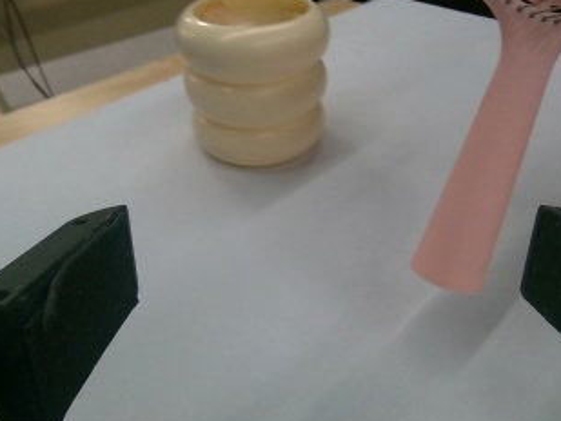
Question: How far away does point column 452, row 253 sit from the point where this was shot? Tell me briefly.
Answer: That's 16.5 centimetres.

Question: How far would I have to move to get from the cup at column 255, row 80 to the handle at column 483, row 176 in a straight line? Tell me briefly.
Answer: My estimate is 14.7 centimetres.

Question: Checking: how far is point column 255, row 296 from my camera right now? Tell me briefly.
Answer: It's roughly 21.3 centimetres from the lens.

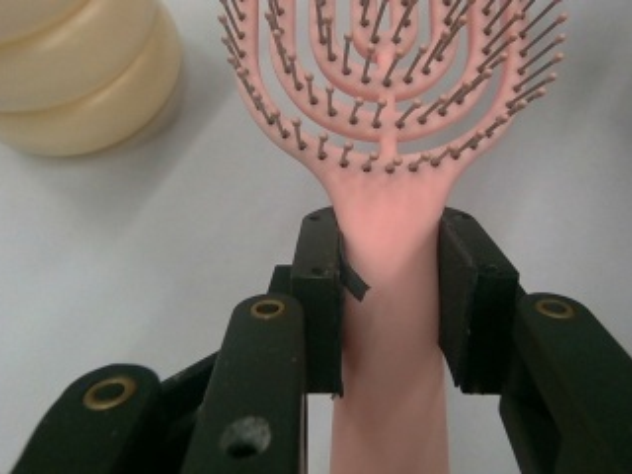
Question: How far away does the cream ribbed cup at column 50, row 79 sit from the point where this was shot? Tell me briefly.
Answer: That's 16.9 centimetres.

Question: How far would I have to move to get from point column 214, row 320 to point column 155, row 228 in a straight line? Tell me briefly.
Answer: My estimate is 5.3 centimetres.

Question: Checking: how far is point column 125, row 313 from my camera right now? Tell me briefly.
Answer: It's roughly 18.6 centimetres from the lens.

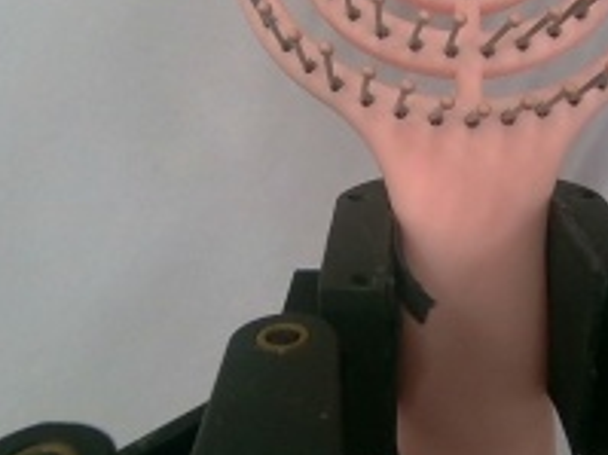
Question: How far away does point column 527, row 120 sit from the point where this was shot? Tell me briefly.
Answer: That's 8.7 centimetres.

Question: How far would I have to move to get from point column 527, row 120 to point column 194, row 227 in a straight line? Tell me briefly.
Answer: My estimate is 8.8 centimetres.

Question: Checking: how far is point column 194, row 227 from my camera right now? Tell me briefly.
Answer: It's roughly 15.5 centimetres from the lens.

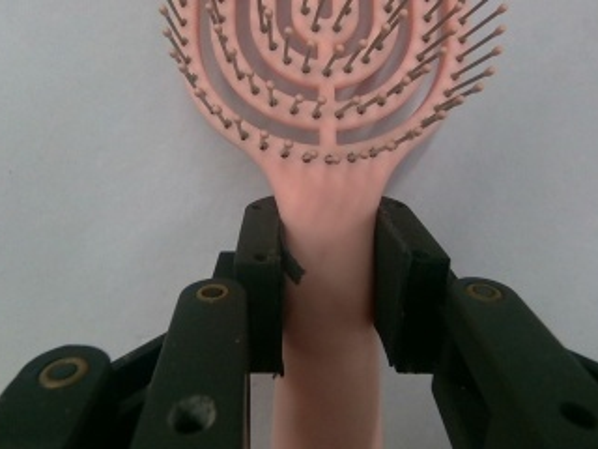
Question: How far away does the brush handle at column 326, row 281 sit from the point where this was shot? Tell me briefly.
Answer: That's 9.2 centimetres.

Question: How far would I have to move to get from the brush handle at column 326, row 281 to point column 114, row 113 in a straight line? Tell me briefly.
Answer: My estimate is 7.9 centimetres.

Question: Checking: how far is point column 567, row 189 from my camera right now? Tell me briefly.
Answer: It's roughly 11.7 centimetres from the lens.

